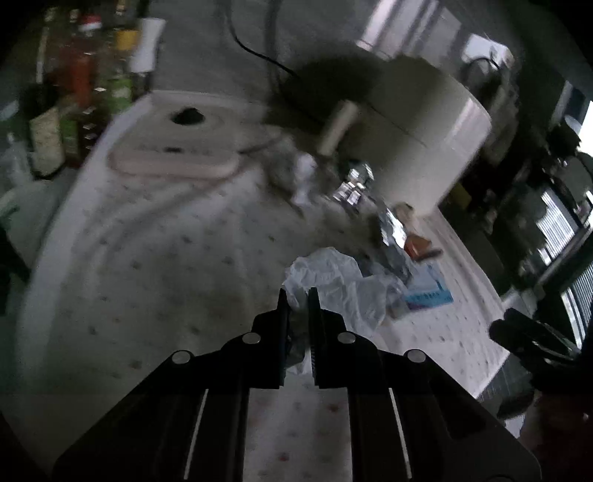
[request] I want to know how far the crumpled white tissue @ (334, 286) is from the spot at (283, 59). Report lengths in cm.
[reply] 43 centimeters
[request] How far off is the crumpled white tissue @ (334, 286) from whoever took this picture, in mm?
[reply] 140 millimeters
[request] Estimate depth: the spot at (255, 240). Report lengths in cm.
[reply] 23 centimeters
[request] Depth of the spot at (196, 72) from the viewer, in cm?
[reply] 32 centimeters
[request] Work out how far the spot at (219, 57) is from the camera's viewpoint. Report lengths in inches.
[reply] 12 inches
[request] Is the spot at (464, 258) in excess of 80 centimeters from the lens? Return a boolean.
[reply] False
